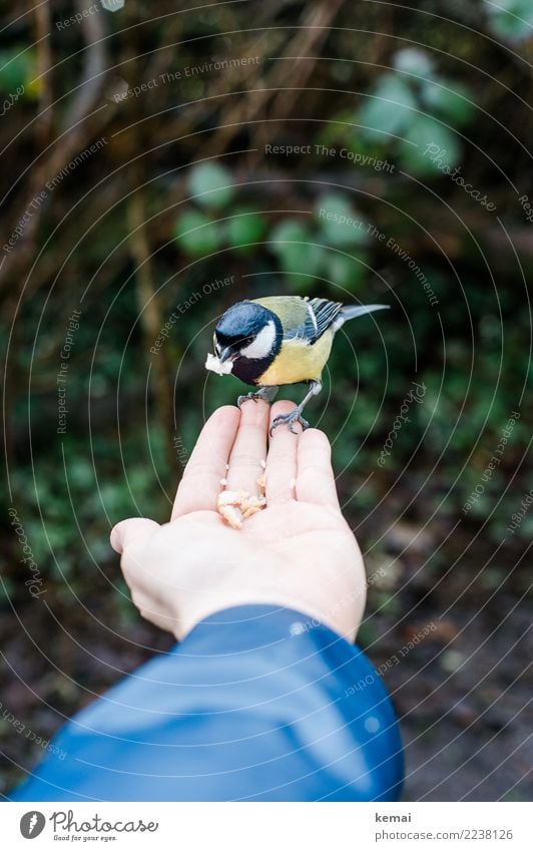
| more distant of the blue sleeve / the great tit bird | great tit bird |
